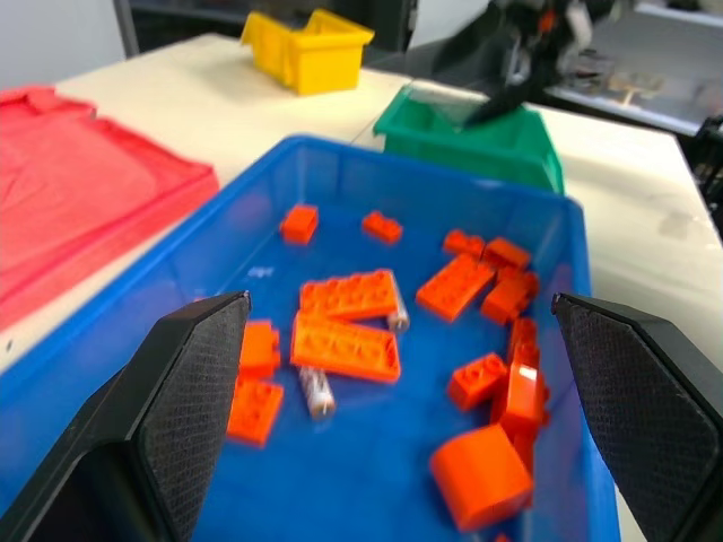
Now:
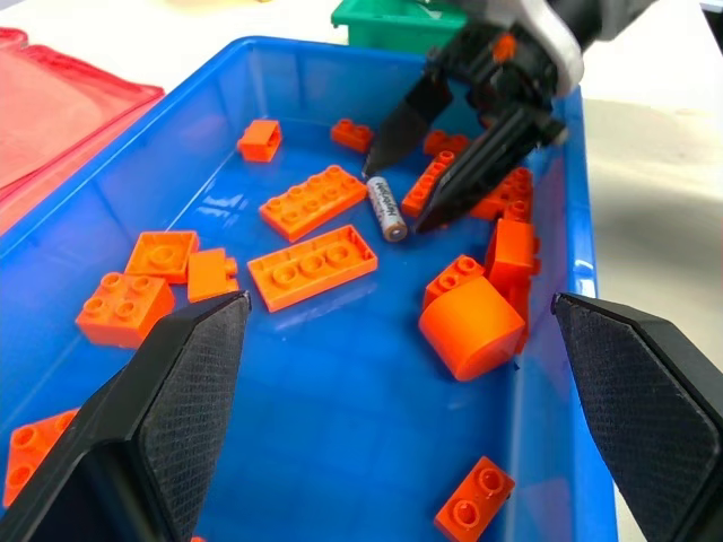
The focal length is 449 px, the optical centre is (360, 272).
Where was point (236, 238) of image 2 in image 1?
[276, 312]
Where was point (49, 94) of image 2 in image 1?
[110, 162]
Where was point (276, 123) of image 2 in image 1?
[315, 211]
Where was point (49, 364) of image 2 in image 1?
hidden
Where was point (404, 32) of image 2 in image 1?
[434, 146]
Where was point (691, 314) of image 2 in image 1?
hidden
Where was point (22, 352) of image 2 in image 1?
hidden
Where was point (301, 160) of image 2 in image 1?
[334, 245]
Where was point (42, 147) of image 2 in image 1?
[102, 209]
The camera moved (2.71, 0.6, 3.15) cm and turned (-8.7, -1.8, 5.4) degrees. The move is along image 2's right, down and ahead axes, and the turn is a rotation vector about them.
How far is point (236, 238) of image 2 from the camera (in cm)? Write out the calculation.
Same point in image 1: (276, 312)
Lens distortion: small
Without the rotation = (276, 312) rotated by (8.7, 1.8, -5.4) degrees = (292, 251)
Shift in x = 292 - 236 = 56 px
Pixels from centre = 292 - 360 = -68 px
Depth = (focal length * move right - pixels from centre * move ahead) / shift = (449 * 2.71 - (-68) * 3.15) / 56 = (1216.79 - (-214.2)) / 56 = 1430.99 / 56 = 25.6 cm
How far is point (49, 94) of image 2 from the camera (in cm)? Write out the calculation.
Same point in image 1: (110, 162)
Lens distortion: small
Without the rotation = (110, 162) rotated by (8.7, 1.8, -5.4) degrees = (105, 114)
Shift in x = 105 - 49 = 56 px
Pixels from centre = 105 - 360 = -255 px
Depth = (focal length * move right - pixels from centre * move ahead) / shift = (449 * 2.71 - (-255) * 3.15) / 56 = (1216.79 - (-803.25)) / 56 = 2020.04 / 56 = 36.1 cm
